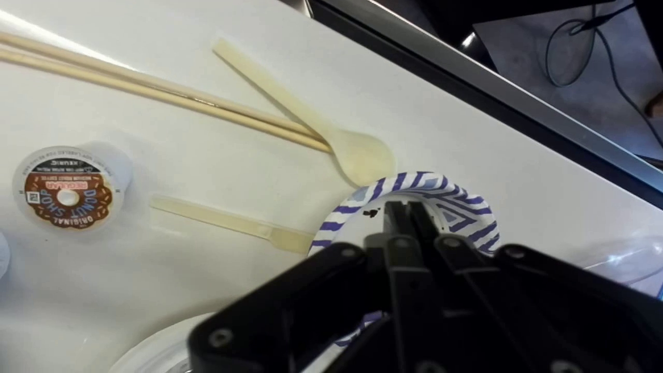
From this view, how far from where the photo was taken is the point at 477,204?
266mm

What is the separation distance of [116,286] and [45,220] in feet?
0.282

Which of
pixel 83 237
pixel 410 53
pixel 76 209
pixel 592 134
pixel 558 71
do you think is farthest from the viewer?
pixel 558 71

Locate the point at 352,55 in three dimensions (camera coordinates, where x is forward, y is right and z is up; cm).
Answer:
(25.0, 1.2, 8.7)

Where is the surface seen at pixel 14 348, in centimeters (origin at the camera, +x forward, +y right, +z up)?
(26.2, -22.1, -11.1)

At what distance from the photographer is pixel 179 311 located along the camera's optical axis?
280 mm

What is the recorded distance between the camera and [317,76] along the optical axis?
249 mm

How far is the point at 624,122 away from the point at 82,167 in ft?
5.326

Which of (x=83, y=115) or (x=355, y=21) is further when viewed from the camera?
(x=355, y=21)

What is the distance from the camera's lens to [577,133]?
368mm

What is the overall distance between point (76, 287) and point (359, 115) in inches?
8.89

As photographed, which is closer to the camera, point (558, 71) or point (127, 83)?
point (127, 83)

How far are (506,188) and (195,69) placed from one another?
0.822 ft

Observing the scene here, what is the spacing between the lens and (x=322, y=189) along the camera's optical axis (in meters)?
0.273

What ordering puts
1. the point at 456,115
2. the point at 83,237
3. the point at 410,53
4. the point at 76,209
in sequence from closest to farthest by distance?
the point at 76,209
the point at 83,237
the point at 456,115
the point at 410,53

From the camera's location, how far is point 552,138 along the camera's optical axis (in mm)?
368

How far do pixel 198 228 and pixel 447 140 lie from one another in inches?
7.51

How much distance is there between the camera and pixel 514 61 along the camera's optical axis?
3.798 feet

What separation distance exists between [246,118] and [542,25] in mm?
1206

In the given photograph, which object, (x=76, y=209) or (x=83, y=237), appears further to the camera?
(x=83, y=237)

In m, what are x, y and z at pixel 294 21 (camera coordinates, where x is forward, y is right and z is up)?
(0.236, -0.025, 0.103)

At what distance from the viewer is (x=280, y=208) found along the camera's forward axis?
271 millimetres

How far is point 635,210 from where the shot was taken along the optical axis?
1.150 feet
